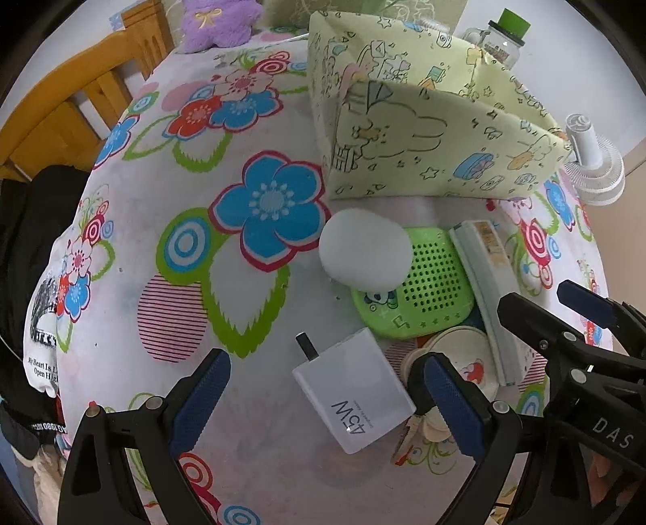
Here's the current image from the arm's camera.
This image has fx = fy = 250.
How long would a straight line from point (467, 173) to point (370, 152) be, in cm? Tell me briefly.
Estimated: 7.8 centimeters.
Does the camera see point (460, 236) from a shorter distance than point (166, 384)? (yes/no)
no
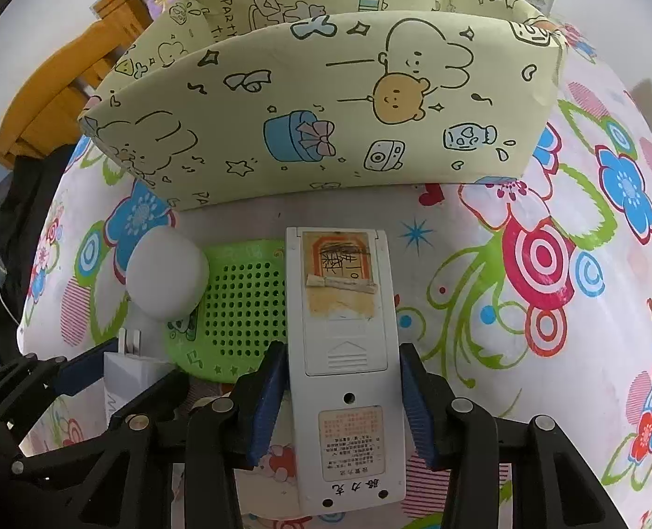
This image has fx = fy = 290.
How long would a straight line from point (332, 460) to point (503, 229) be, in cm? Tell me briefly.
Estimated: 13.8 centimeters.
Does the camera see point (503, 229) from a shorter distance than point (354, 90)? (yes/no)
no
